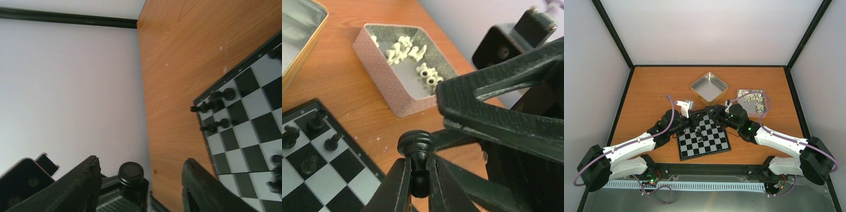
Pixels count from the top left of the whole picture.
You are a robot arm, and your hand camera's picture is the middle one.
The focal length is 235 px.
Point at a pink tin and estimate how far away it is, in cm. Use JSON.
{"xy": [384, 74], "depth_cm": 38.5}
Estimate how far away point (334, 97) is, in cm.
33.9
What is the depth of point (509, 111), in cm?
8.9
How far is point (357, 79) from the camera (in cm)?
38.9
